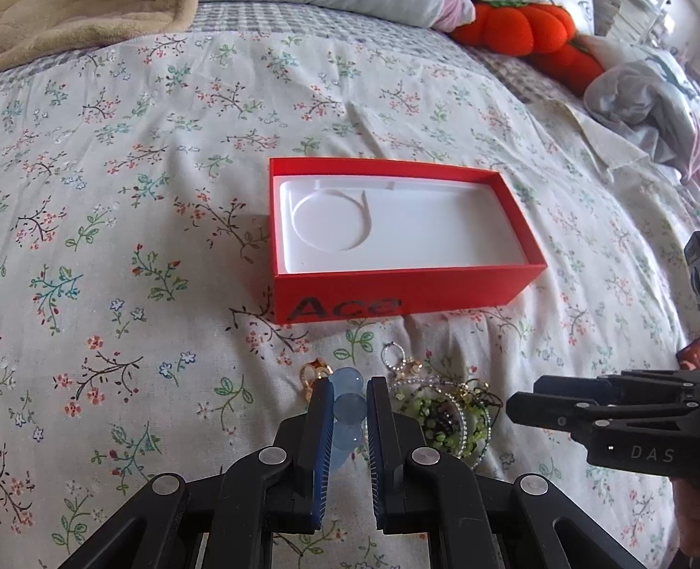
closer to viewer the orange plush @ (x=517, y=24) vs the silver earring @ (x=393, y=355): the silver earring
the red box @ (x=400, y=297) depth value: 21.0cm
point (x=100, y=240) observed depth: 20.5cm
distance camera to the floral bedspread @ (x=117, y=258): 20.2cm
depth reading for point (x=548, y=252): 30.7cm
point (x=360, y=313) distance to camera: 22.1cm
